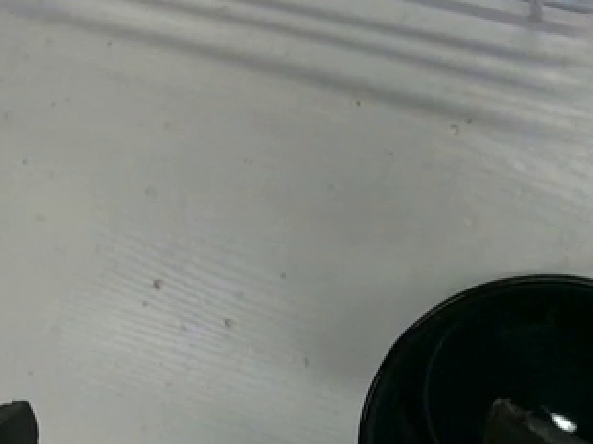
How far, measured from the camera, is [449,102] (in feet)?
0.876

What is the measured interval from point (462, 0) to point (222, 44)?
85 millimetres

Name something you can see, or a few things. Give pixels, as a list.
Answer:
- dark green cup [550, 351]

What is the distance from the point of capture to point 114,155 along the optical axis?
0.979 feet

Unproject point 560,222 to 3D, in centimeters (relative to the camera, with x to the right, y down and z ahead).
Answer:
(8.6, 0.0, 25.6)

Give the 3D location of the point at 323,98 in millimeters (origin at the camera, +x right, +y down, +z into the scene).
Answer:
(9, -43, 278)

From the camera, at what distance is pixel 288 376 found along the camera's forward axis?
0.278 meters

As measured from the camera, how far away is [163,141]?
293mm

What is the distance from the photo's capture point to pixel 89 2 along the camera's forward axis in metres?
0.303

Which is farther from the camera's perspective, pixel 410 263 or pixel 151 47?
pixel 151 47

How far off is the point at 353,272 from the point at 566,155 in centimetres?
8.0

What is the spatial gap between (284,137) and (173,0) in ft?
0.222

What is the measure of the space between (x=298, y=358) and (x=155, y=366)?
5.7 centimetres

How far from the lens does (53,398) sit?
0.994 ft

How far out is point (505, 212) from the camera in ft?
0.855

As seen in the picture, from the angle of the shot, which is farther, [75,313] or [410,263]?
[75,313]

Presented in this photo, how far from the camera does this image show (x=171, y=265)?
29.1cm

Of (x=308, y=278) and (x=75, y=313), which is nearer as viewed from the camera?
(x=308, y=278)
